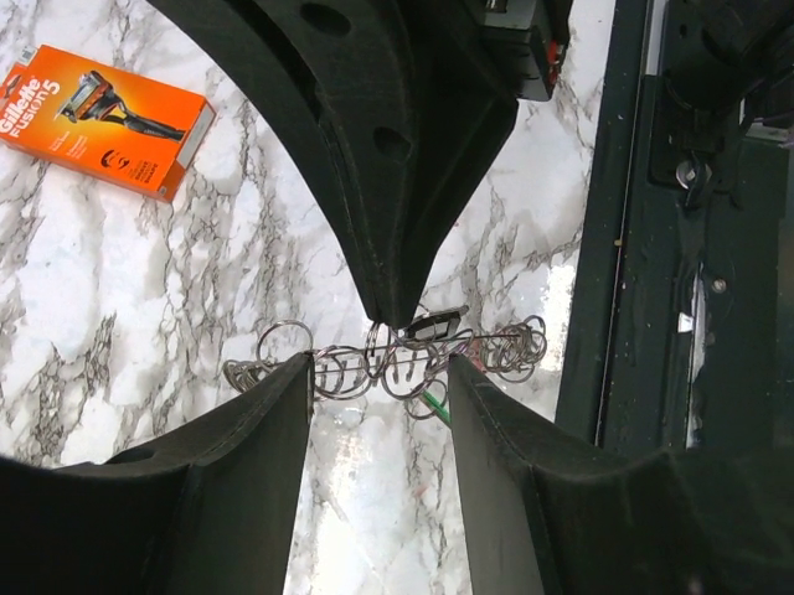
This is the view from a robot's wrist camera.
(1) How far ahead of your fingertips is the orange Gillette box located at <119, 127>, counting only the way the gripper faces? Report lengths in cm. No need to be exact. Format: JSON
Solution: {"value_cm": 32}
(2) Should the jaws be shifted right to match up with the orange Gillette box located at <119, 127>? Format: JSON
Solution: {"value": false}
